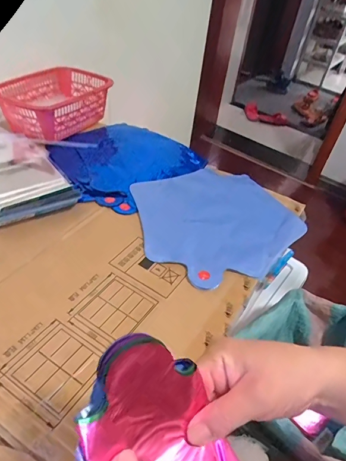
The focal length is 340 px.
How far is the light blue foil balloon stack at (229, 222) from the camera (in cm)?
51.4
